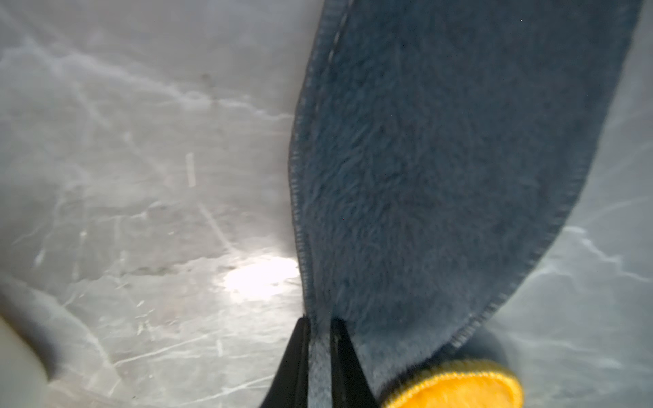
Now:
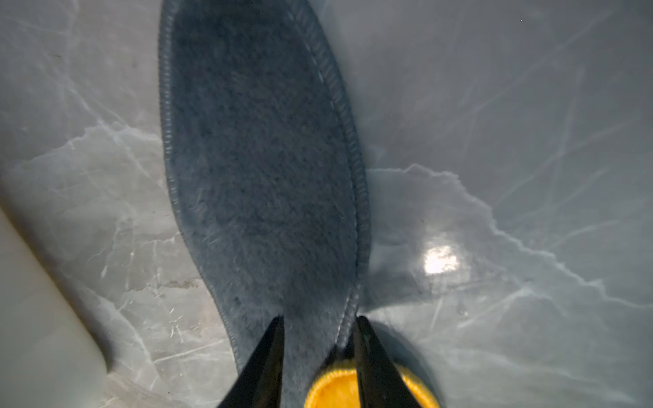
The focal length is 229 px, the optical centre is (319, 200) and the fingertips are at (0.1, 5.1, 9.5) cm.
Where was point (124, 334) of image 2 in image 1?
[72, 334]
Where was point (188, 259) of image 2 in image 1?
[166, 239]
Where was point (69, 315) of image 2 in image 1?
out of view
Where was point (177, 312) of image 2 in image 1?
[147, 305]
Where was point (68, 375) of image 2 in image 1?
out of view
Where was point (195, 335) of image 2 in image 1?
[171, 330]
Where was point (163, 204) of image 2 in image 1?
[132, 168]
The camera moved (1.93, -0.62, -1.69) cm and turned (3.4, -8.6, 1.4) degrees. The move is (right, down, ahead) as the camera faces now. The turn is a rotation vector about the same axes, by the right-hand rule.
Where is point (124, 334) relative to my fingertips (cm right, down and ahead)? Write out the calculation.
Same point in image 1: (72, 334)
Lens distortion: small
Corrected for the turn = (72, 334) rotated by (-3.4, 8.6, -1.4) degrees = (133, 338)
Disparity in x = 133 − 124 = 9 px, too small to triangulate
Depth by eye ≈ 14.7 cm
Right of the camera ≈ -12.5 cm
Down from the camera ≈ 8.1 cm
From the fingertips = (right, down, depth) − fingertips = (-12.5, 8.1, 14.7) − (0.1, 5.1, 9.5) = (-12.6, 3.0, 5.2) cm
Between the fingers? no
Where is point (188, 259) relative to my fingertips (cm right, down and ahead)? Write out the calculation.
Same point in image 1: (166, 239)
Lens distortion: small
Corrected for the turn = (166, 239) rotated by (-3.4, 8.6, -1.4) degrees = (211, 252)
Disparity in x = 211 − 188 = 23 px
Pixels from centre = 211 − 319 = -108 px
Depth = (focal length × move right − pixels from centre × move ahead) ÷ disparity = (229 × 1.93 − (-108) × (-1.69)) ÷ 23 = (441.97 − 182.52) ÷ 23 = 259.45 ÷ 23 = 11.3 cm
Right of the camera ≈ -6.5 cm
Down from the camera ≈ 2.7 cm
From the fingertips = (right, down, depth) − fingertips = (-6.5, 2.7, 11.3) − (0.1, 5.1, 9.5) = (-6.6, -2.4, 1.8) cm
Between the fingers? no
